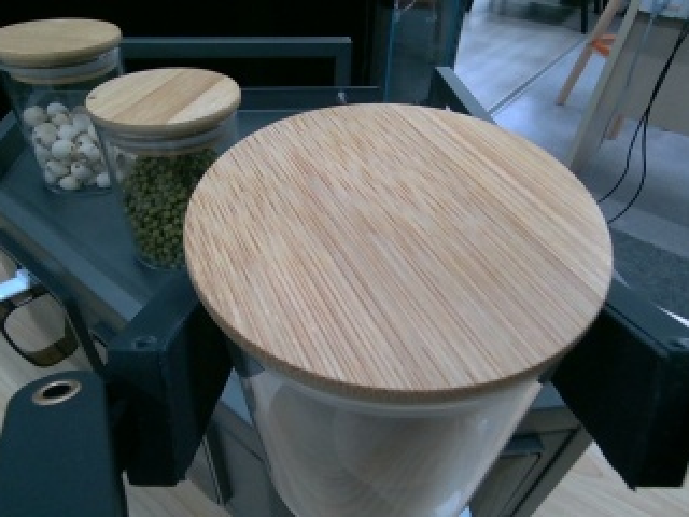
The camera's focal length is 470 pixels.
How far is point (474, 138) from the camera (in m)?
0.089
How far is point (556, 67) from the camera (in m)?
2.386
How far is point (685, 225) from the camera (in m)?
1.538
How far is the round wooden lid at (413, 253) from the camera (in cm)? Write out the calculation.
Actual span ≈ 6.3 cm
Edges: (186, 253), (610, 253)
Apparent span = 610 − 186 = 424 px
Distance = focal length × actual span / apparent span = 470 × 6.3 / 424 = 7.0 cm
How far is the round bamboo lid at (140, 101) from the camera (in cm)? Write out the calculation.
Actual span ≈ 6.8 cm
Edges: (87, 101), (240, 101)
Apparent span = 240 − 87 = 153 px
Distance = focal length × actual span / apparent span = 470 × 6.8 / 153 = 20.9 cm
